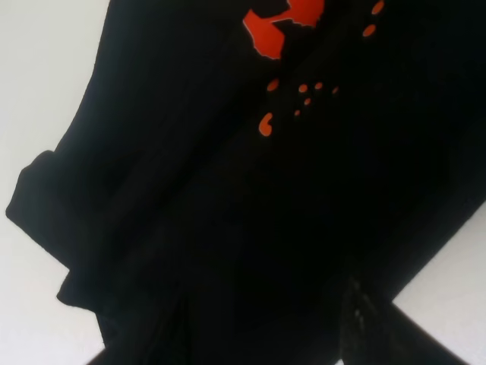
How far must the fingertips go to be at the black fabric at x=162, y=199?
~8.0 cm
